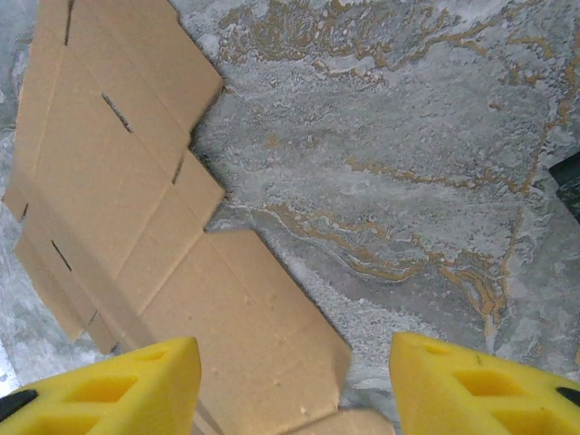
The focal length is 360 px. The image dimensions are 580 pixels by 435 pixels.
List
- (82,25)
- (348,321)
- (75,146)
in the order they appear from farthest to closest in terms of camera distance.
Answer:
(75,146) → (82,25) → (348,321)

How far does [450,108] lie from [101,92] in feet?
0.78

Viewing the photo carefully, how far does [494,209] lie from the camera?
141 mm

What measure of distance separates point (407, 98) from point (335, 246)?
0.08 m

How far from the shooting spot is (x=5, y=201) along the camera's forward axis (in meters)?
0.40

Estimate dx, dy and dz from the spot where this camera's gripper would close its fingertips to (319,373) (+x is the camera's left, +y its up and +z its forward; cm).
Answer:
(-1.6, -6.0, 12.1)

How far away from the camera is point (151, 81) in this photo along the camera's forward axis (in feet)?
0.74

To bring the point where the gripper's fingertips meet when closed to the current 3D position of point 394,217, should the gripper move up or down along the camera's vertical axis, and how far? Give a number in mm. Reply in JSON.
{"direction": "up", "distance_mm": 36}

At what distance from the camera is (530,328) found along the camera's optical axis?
144 millimetres

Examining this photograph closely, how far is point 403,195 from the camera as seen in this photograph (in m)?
0.16

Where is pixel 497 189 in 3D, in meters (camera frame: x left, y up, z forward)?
(-0.081, 0.011, 0.138)

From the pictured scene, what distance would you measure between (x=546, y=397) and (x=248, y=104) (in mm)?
173

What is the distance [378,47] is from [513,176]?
2.95 inches

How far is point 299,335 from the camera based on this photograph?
0.21 m

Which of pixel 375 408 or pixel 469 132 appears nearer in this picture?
pixel 469 132

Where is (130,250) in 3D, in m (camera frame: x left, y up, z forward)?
(0.133, -0.027, 0.292)

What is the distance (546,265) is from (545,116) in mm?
56

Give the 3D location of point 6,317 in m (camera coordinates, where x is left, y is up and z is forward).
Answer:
(0.423, -0.149, 0.522)

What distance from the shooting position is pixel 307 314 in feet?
0.68

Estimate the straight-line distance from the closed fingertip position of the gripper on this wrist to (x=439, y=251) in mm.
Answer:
93

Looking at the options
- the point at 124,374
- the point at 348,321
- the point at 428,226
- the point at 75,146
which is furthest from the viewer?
the point at 75,146

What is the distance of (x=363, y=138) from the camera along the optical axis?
162 mm

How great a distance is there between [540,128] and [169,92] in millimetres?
196

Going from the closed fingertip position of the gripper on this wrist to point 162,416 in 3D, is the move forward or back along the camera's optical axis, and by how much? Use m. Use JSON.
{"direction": "back", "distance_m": 0.023}

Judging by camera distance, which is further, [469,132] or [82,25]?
[82,25]

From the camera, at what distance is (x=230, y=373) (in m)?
0.26

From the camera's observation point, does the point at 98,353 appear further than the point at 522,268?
Yes
